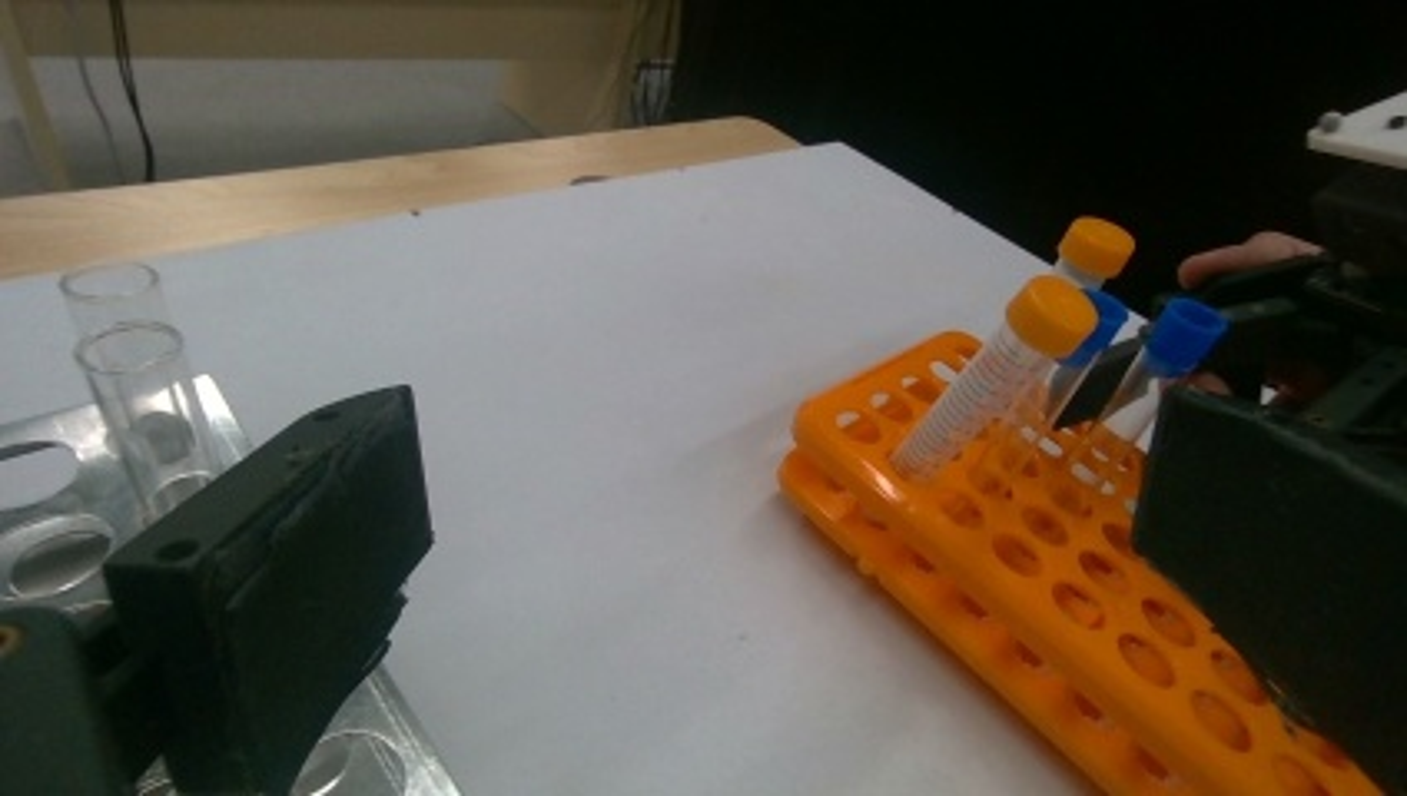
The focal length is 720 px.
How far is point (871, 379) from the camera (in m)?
0.284
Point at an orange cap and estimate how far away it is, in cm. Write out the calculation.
Pixel: (1053, 316)
Edges: (1026, 289), (1080, 343)
Span in the image = √((1080 − 1026)² + (343 − 289)²) = 76 px
Actual span ≈ 1.9 cm
Depth = focal length × actual span ÷ span in the image = 720 × 1.9 ÷ 76 = 18.0 cm
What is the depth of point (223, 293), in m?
0.303
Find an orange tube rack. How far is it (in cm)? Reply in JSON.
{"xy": [1023, 582], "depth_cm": 22.2}
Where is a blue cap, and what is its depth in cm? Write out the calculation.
Pixel: (1189, 326)
Edges: (1149, 366), (1210, 305)
Span in the image = √((1210 − 1149)² + (366 − 305)²) = 86 px
Actual span ≈ 2.4 cm
Depth = focal length × actual span ÷ span in the image = 720 × 2.4 ÷ 86 = 20.1 cm
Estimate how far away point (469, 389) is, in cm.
29.5
